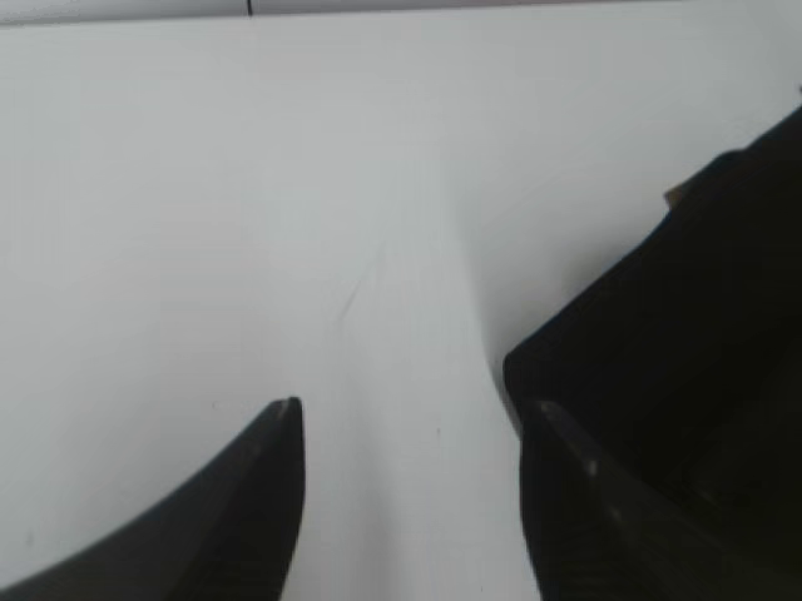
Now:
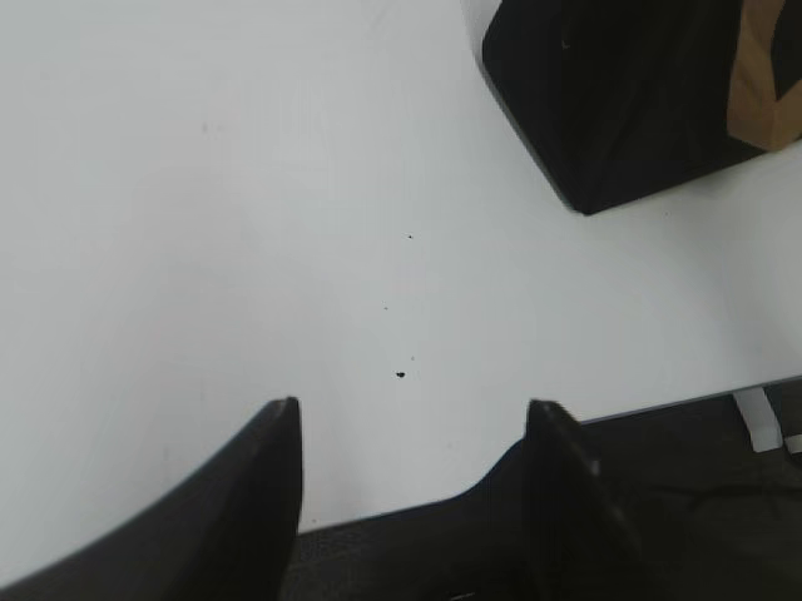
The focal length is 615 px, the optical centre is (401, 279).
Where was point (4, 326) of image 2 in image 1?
out of view
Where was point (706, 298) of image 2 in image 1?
out of view
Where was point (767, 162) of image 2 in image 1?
out of view
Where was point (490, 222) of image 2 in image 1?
out of view
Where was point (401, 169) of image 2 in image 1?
out of view
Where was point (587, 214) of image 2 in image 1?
out of view
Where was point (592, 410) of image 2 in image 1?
out of view
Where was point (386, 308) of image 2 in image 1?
out of view
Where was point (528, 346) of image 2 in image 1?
out of view
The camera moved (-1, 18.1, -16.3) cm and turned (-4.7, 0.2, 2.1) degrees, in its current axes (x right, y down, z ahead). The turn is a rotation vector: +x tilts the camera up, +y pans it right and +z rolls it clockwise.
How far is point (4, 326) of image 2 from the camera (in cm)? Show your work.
Same point in image 1: out of view, so can't triangulate
Estimated depth ≈ 33.1 cm
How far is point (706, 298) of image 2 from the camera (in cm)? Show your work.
Same point in image 1: out of view, so can't triangulate
Estimated depth ≈ 37.9 cm
